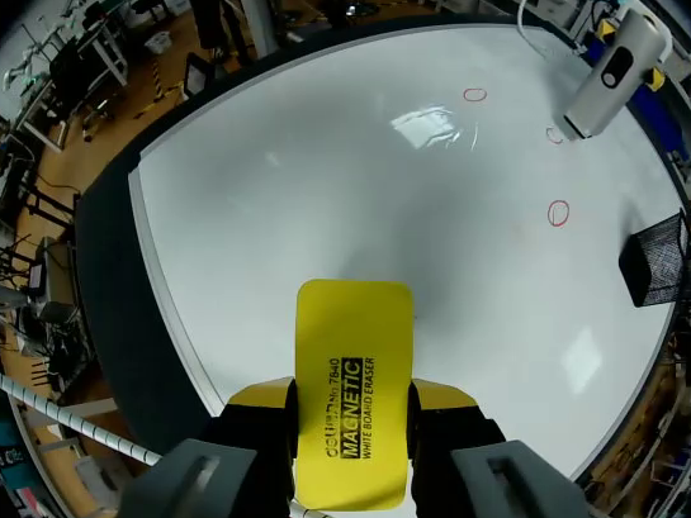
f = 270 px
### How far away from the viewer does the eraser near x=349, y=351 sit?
9.5 centimeters

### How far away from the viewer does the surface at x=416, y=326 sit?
18.1 centimeters

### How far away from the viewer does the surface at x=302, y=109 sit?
23.2 centimeters

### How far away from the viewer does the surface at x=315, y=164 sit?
21.4 centimeters

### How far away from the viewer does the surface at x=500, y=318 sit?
17.9 centimeters

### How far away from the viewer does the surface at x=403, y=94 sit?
23.5 centimeters

